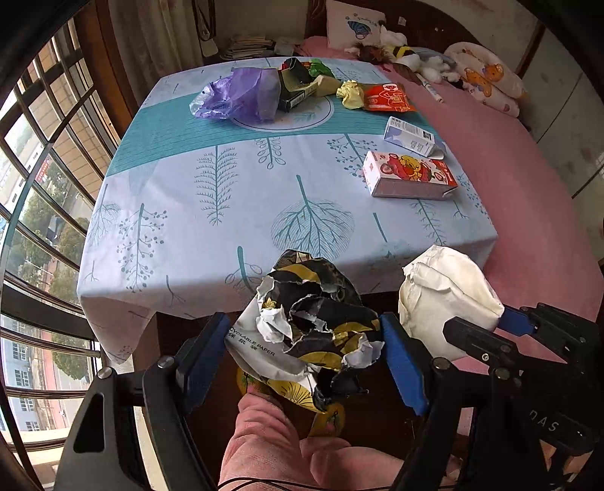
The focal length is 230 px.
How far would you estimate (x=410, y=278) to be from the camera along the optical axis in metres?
0.148

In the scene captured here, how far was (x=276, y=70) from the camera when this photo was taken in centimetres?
29.2

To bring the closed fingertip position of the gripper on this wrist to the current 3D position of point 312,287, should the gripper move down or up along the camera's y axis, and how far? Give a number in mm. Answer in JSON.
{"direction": "up", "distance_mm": 21}

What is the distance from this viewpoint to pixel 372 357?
8.6cm

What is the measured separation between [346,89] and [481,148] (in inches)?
26.63

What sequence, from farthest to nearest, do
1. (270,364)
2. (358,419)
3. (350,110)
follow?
1. (358,419)
2. (350,110)
3. (270,364)

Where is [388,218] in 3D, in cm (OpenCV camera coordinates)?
(11.0, -4.6, 27.5)

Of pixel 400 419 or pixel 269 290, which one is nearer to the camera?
pixel 269 290

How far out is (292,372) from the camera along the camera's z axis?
9.4cm

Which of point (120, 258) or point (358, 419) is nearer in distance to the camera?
point (120, 258)

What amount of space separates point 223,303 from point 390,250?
206 mm

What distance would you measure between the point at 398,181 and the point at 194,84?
51.9 cm

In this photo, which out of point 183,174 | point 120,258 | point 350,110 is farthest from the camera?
point 350,110

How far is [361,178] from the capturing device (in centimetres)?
29.8

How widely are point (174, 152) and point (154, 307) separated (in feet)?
0.778

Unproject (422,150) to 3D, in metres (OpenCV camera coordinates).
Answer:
(0.205, -0.178, 0.324)

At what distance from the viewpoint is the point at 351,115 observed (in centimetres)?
36.3

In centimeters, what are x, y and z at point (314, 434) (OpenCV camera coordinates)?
(4.7, 62.6, 63.6)

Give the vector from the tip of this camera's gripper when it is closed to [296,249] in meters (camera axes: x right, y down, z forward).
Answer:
(-0.005, -0.042, 0.119)

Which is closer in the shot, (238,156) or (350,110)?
(238,156)

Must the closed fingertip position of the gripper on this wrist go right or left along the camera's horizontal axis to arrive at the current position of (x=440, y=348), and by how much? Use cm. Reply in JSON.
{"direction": "right", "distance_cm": 9.7}

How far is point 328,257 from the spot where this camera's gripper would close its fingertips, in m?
0.125

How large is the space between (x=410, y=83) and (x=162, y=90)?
1016 mm

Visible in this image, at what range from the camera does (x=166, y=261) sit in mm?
234

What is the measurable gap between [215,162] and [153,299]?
7.98 inches

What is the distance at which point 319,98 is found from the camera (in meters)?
0.382

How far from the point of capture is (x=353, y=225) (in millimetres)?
267
